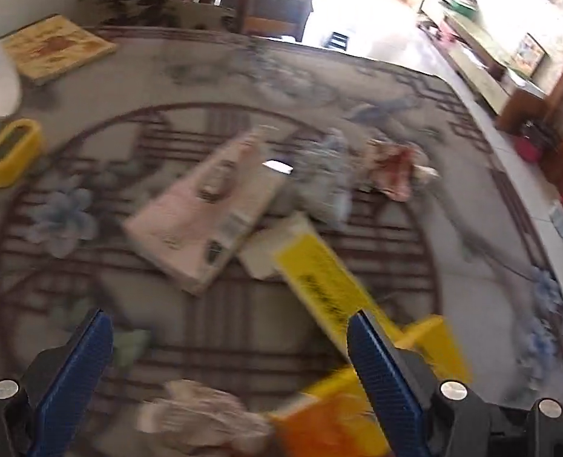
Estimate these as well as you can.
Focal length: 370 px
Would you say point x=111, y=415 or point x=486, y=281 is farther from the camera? point x=486, y=281
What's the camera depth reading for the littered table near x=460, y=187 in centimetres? 46.7 cm
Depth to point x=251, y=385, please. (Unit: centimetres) 25.8 cm
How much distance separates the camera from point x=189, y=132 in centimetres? 40.9 cm
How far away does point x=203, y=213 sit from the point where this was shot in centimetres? 29.7 cm
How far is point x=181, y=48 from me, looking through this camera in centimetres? 53.5 cm
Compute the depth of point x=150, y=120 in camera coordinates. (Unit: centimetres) 40.9 cm
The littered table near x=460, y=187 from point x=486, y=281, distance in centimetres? 14.6 cm
